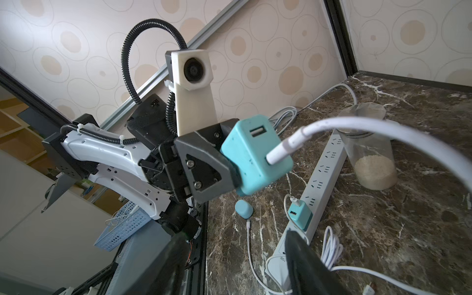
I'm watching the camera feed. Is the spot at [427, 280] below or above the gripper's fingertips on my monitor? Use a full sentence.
In the shot, the spot at [427, 280] is below the gripper's fingertips.

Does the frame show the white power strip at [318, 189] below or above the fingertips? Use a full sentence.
The white power strip at [318, 189] appears above the fingertips in the frame.

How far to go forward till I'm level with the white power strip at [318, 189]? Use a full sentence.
The forward offset of the white power strip at [318, 189] from the gripper's fingertips along the gripper's axis is 22.8 centimeters.

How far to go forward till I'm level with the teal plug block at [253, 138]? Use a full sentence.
The forward offset of the teal plug block at [253, 138] from the gripper's fingertips along the gripper's axis is 2.8 centimeters.

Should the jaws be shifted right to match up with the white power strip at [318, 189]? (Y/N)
Y

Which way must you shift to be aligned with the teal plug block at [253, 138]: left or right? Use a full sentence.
The teal plug block at [253, 138] is positioned to the gripper's right.

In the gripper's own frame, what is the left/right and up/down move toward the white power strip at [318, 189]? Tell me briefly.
Move the gripper 18.3 centimeters right and 15.7 centimeters down.

